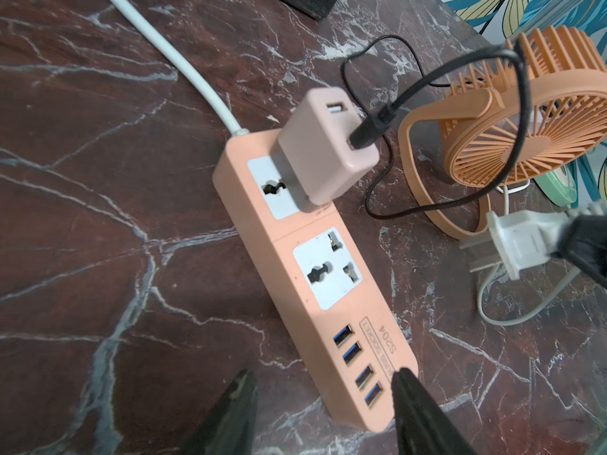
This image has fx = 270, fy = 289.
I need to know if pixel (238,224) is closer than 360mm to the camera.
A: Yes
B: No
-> A
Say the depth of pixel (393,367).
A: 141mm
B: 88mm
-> A
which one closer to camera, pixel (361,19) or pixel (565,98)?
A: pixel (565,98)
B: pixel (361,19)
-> A
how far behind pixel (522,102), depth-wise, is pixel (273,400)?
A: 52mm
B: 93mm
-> A
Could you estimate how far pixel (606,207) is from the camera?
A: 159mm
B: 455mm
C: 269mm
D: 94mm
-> D
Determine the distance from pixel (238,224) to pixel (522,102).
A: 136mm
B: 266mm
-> A
